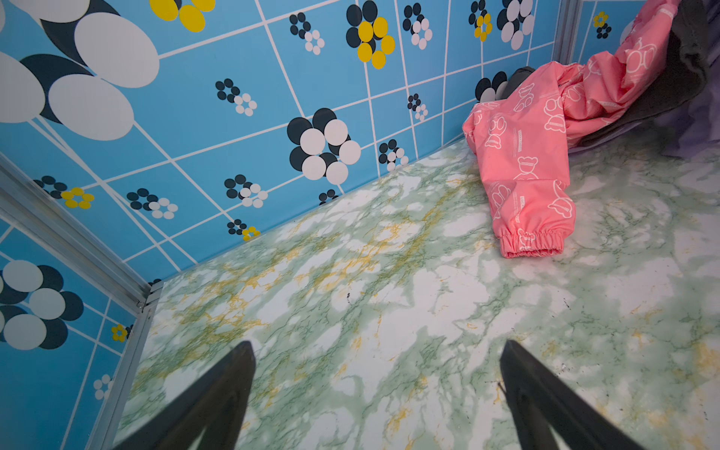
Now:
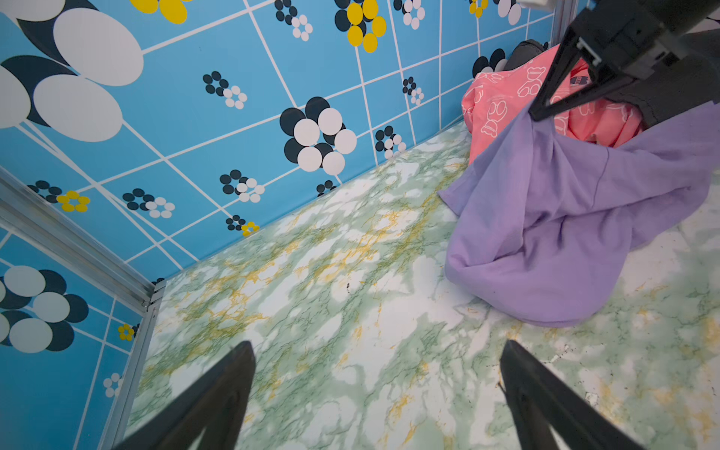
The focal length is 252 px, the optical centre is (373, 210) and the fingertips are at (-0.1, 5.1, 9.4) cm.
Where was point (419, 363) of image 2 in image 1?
[418, 376]
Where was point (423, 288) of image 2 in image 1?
[423, 301]
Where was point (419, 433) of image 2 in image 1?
[417, 447]
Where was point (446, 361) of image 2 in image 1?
[445, 375]
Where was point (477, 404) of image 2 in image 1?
[475, 420]
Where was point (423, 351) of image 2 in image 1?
[422, 364]
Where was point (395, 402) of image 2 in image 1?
[393, 415]
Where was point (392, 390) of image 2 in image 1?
[390, 402]
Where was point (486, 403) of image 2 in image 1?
[485, 420]
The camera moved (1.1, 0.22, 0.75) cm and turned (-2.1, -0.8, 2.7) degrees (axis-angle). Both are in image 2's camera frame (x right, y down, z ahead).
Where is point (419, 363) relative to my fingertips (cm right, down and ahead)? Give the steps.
In image 1: (418, 376)
Lens distortion: small
Corrected for the turn = (418, 376) rotated by (2.1, 0.8, -2.7) degrees = (428, 361)
Parallax in x = 428 - 419 = 9 px, too small to triangulate
Estimated depth ≈ 28.5 cm
Right of the camera ≈ 5.1 cm
Down from the camera ≈ 16.2 cm
Offset = (right, down, depth) - fingertips = (5.1, 16.2, 28.5) - (-0.1, 5.1, 9.4) = (5.2, 11.1, 19.1) cm
Between the fingers? no
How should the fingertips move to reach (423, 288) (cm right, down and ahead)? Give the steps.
In image 1: (423, 301)
Lens distortion: small
Corrected for the turn = (423, 301) rotated by (2.1, 0.8, -2.7) degrees = (430, 288)
Parallax in x = 430 - 423 = 7 px, too small to triangulate
Estimated depth ≈ 35.0 cm
Right of the camera ≈ 6.8 cm
Down from the camera ≈ 10.1 cm
Offset = (right, down, depth) - fingertips = (6.8, 10.1, 35.0) - (-0.1, 5.1, 9.4) = (6.9, 5.0, 25.6) cm
Between the fingers? no
